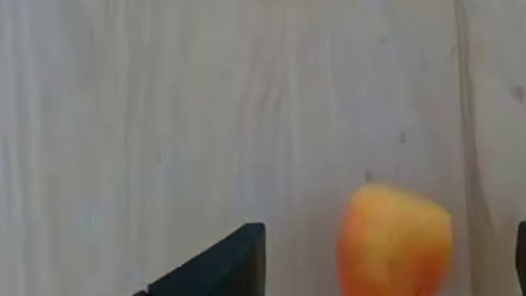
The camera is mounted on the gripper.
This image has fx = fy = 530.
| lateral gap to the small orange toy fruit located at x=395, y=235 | right 2 mm |
